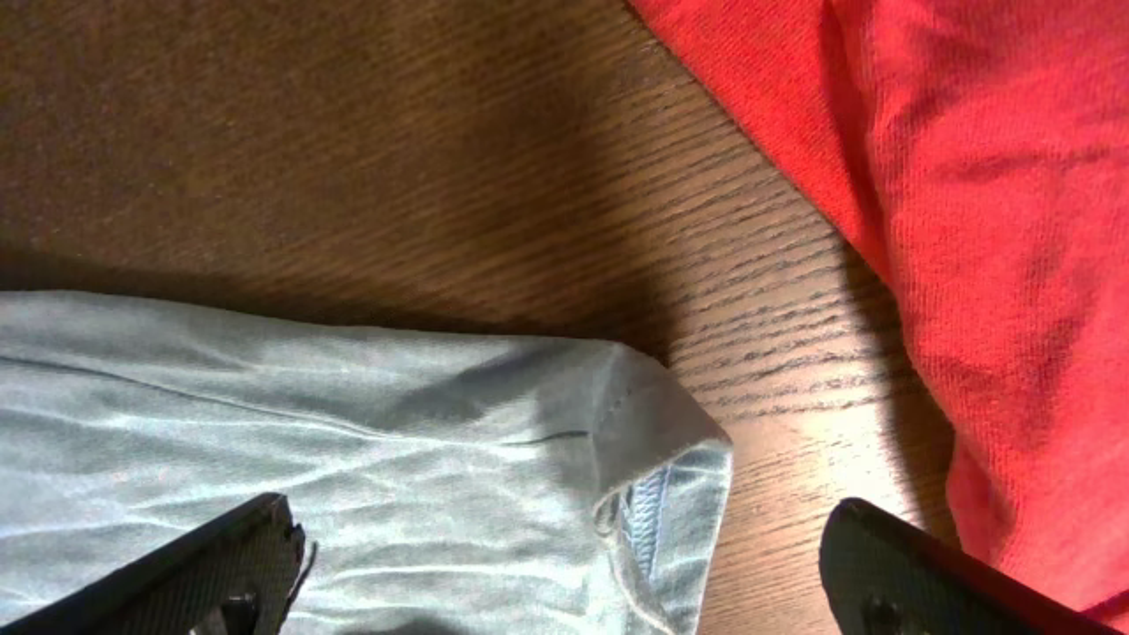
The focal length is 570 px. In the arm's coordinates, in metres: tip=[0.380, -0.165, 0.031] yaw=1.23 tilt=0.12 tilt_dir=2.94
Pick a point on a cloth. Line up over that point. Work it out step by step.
Cloth: at (496, 466)
Going straight down, the gripper lands at: (562, 414)
Error right in the image ≈ -0.016 m
Error up in the image ≈ -0.014 m
Image right, in the arm's axes = (cos(yaw), sin(yaw)) = (cos(1.23), sin(1.23)) = (0.334, 0.942)
Image up, in the arm's axes = (-sin(yaw), cos(yaw)) = (-0.942, 0.334)
Move = error right × image right + error up × image up = -0.016 × (0.334, 0.942) + (-0.014) × (-0.942, 0.334) = (0.008, -0.020) m
Goal = tip + move = (0.380, -0.165) + (0.008, -0.020) = (0.388, -0.185) m
Distance to move = √(0.008² + (-0.020)²) = 0.022 m
Lined up to begin with (within 0.02 m)? 0.022 ≥ 0.02, so no
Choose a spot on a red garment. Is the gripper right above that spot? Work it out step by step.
Red garment: at (935, 112)
Going straight down, the gripper lands at: (562, 414)
Error right in the image ≈ 0.063 m
Error up in the image ≈ 0.066 m
Image right, in the arm's axes = (cos(yaw), sin(yaw)) = (cos(1.23), sin(1.23)) = (0.334, 0.942)
Image up, in the arm's axes = (-sin(yaw), cos(yaw)) = (-0.942, 0.334)
Move = error right × image right + error up × image up = 0.063 × (0.334, 0.942) + 0.066 × (-0.942, 0.334) = (-0.041, 0.081) m
Goal = tip + move = (0.380, -0.165) + (-0.041, 0.081) = (0.339, -0.084) m
Distance to move = √((-0.041)² + 0.081²) = 0.091 m
Lined up (within 0.02 m)? 0.091 ≥ 0.02, so no
